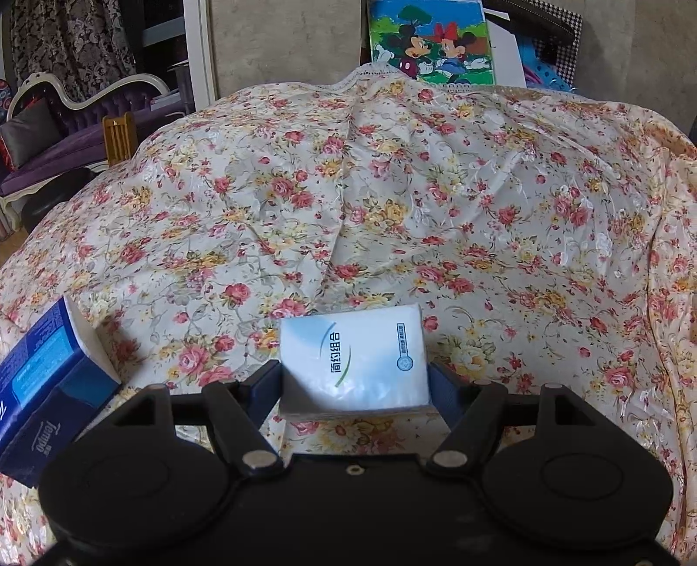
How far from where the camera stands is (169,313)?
0.251 meters

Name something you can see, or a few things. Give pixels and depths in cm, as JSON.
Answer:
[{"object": "white tissue pack", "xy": [353, 361], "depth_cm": 13.1}]

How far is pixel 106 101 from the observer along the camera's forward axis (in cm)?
116.5

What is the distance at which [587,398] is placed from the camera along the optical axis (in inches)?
7.93

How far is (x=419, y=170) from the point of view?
35.5cm

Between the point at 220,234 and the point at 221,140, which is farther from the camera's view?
the point at 221,140

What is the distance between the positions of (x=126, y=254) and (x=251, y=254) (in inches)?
7.08

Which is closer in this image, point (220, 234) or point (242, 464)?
point (242, 464)

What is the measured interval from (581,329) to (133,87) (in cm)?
196.8

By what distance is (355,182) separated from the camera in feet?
1.202

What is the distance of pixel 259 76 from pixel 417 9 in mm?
357

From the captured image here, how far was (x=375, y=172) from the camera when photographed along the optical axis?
0.358 m

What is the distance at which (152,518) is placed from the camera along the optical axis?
34 millimetres

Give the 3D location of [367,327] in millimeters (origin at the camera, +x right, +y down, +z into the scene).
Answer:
(4, 17, 137)

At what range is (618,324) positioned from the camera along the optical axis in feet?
0.897

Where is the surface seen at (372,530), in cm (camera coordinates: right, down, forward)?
(0.2, 3.7, 4.0)

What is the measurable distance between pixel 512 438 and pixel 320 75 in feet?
2.190

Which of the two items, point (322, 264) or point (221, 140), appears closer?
point (322, 264)
